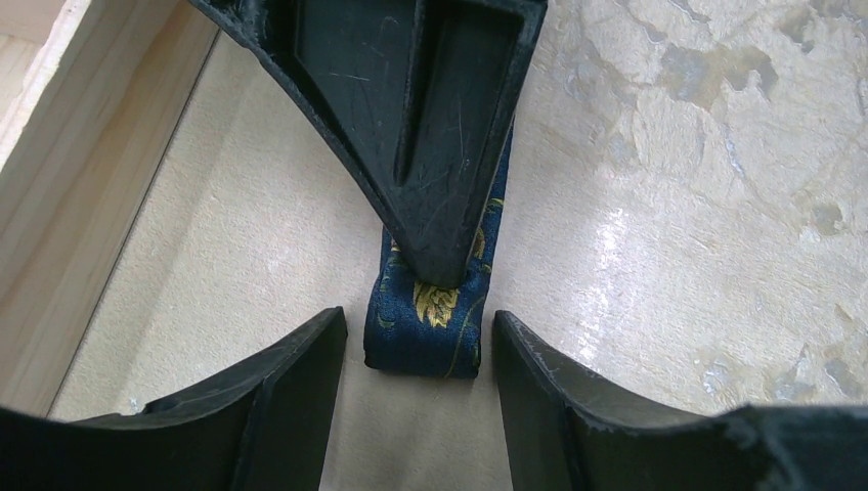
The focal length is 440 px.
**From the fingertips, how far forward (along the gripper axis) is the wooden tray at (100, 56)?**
4.8cm

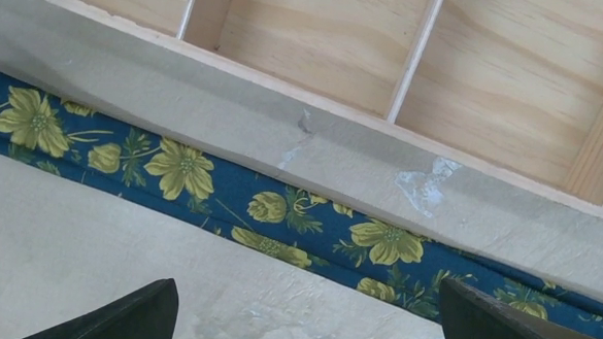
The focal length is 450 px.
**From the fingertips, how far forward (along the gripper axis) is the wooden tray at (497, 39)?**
14.4cm

